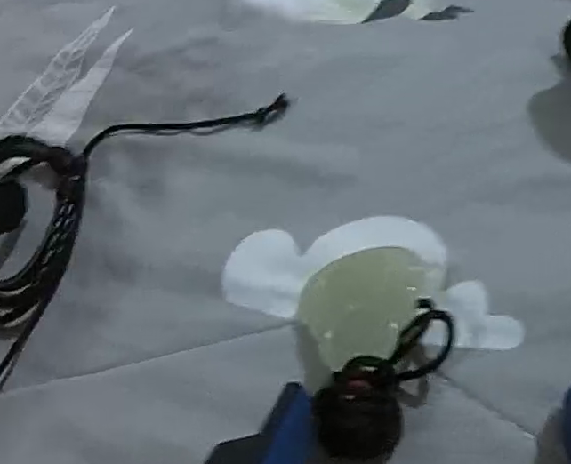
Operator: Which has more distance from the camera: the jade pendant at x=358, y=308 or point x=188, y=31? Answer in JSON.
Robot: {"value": "point x=188, y=31"}
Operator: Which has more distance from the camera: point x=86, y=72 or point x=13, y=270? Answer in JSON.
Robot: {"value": "point x=86, y=72"}
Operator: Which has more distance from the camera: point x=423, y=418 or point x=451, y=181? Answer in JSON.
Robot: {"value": "point x=451, y=181"}
